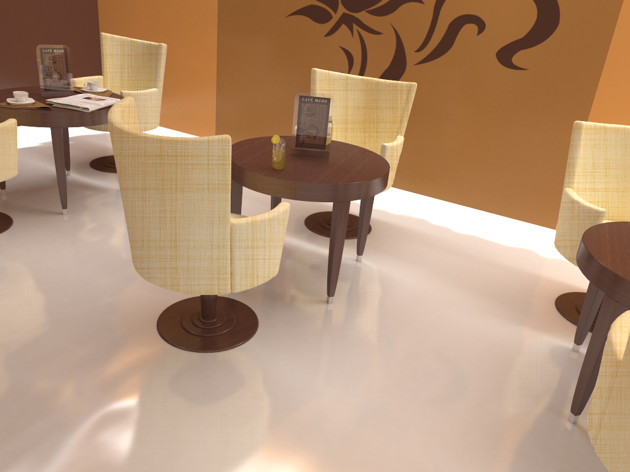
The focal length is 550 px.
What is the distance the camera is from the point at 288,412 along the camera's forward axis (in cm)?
211

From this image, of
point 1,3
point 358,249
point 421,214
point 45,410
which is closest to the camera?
point 45,410

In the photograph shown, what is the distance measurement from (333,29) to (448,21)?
914mm

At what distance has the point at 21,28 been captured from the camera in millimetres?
4828

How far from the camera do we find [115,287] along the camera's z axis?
2.83 m

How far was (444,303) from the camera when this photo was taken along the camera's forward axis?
2990 millimetres

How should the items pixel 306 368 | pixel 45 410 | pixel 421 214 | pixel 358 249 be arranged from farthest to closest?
pixel 421 214 > pixel 358 249 > pixel 306 368 > pixel 45 410

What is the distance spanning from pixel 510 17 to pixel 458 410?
8.75 feet

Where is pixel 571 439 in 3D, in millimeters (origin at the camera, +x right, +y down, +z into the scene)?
(997, 793, 2122)

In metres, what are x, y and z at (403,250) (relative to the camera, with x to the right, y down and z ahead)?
(0.58, 0.09, 3.58)

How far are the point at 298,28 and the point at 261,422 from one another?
3.35 metres

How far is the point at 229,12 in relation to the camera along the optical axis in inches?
185

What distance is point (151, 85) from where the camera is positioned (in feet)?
15.0

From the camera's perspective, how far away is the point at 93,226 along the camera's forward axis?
11.4ft

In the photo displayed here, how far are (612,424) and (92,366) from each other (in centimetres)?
189

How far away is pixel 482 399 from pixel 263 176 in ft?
4.57

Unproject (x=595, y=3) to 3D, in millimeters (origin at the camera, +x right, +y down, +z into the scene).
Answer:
(1725, -1427, 3352)

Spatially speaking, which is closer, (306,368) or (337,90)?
(306,368)

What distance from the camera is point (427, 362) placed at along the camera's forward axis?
8.16ft

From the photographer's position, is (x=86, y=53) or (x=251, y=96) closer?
(x=251, y=96)

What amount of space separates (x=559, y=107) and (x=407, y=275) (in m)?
1.58

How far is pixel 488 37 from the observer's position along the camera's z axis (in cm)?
372

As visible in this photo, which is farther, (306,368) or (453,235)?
(453,235)
